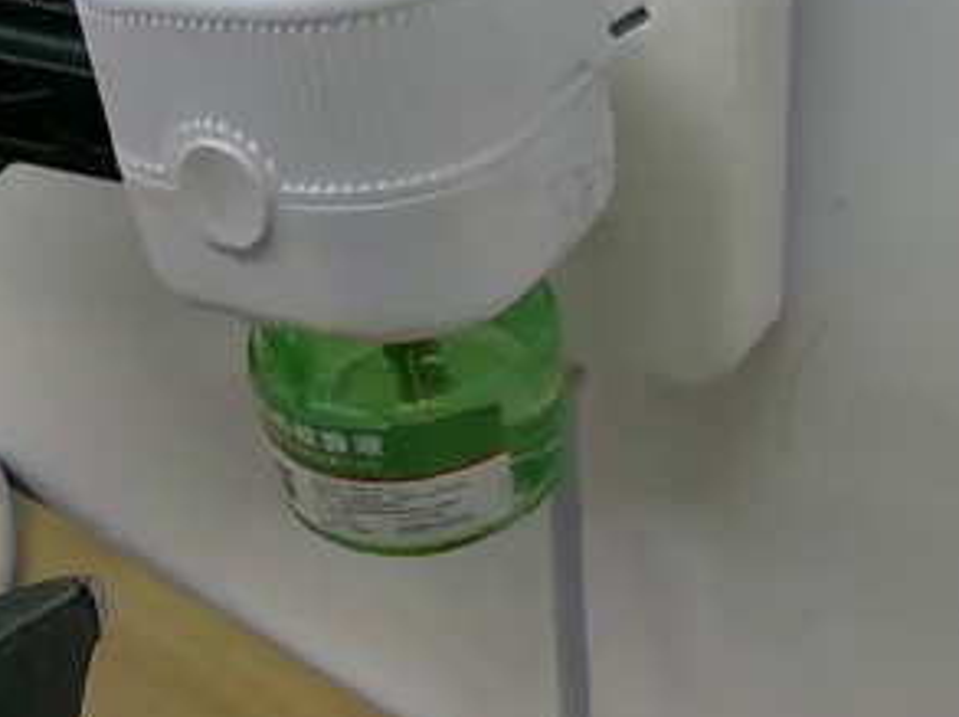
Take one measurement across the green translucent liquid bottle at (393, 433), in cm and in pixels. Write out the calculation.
Physical span ≈ 4.4 cm
Opposite edges: (273, 453), (564, 407)
Apparent span = √((564 − 273)² + (453 − 407)²) = 295 px
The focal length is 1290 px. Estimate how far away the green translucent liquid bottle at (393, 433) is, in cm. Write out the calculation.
Distance = focal length × physical span / apparent span = 1290 × 4.4 / 295 = 19.2 cm
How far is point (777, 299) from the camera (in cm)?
23.7
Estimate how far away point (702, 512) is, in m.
0.284
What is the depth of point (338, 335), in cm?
15.5
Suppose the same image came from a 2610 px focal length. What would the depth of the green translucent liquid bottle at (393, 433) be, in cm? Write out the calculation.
Distance = focal length × physical span / apparent span = 2610 × 4.4 / 295 = 38.9 cm
